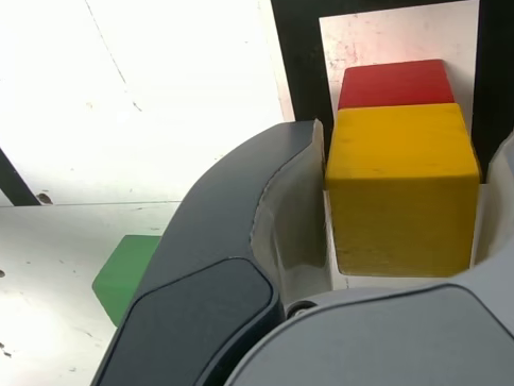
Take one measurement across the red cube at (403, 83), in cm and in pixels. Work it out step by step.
Real size: about 4.0 cm
Opposite edges: (341, 87), (448, 81)
Size in the image = sqrt((448 - 341)^2 + (87 - 81)^2) = 107 px
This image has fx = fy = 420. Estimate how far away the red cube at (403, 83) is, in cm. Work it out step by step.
Distance = focal length * real size / size in the image = 420 * 4.0 / 107 = 15.7 cm
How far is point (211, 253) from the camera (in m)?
0.08
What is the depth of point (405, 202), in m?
0.11
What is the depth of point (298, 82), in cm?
18.3
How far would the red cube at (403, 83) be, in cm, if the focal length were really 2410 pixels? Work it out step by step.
Distance = focal length * real size / size in the image = 2410 * 4.0 / 107 = 90.1 cm
